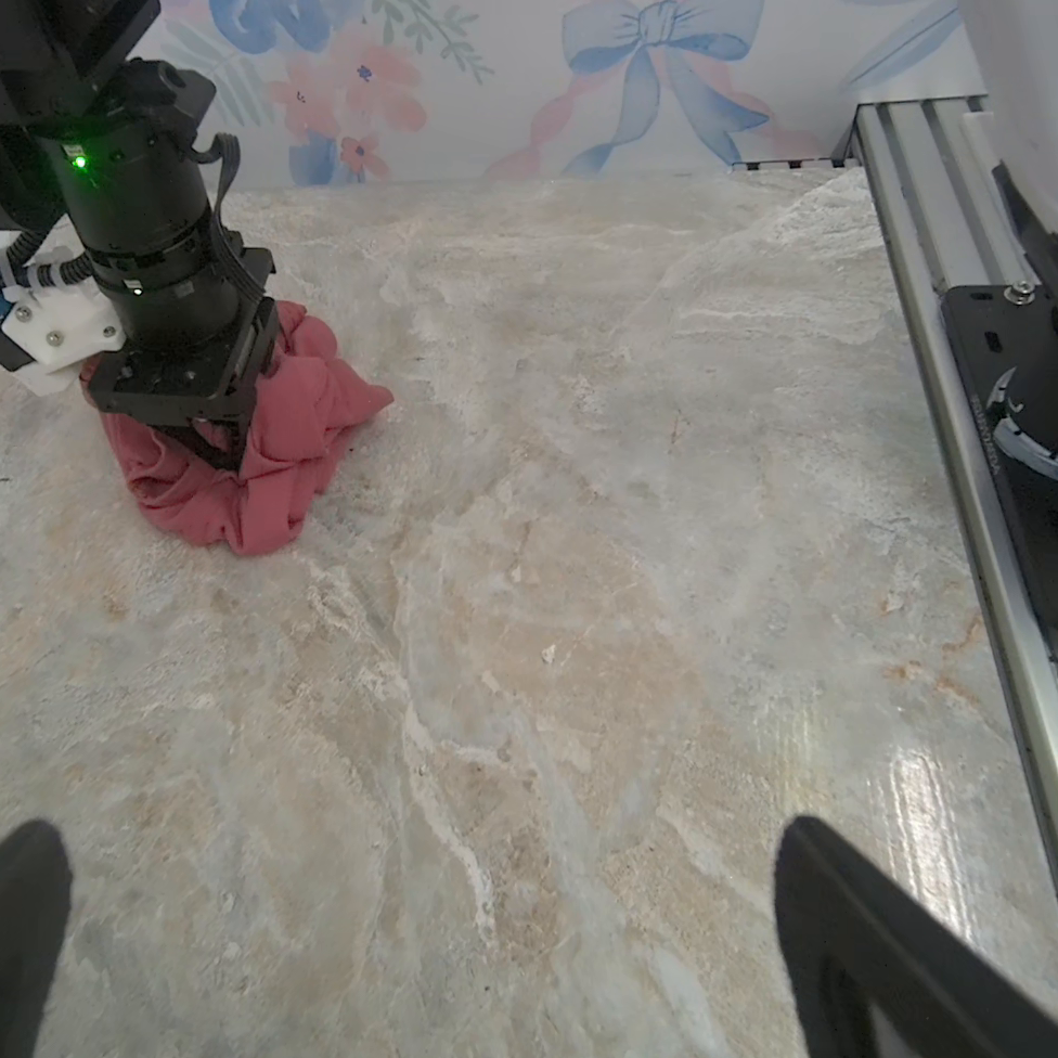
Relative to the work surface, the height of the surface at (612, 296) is 0.00 m.
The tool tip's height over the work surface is 0.22 m.
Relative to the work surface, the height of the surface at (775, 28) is 0.06 m.
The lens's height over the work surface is 0.32 m.
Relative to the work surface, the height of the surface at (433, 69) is 0.06 m.
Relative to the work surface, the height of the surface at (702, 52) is 0.05 m.
